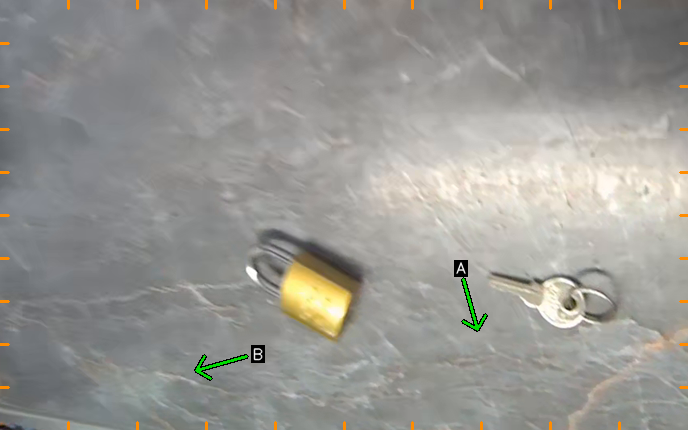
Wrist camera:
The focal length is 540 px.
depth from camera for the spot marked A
18.6 cm

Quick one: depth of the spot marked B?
28.2 cm

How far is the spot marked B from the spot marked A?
14.6 cm

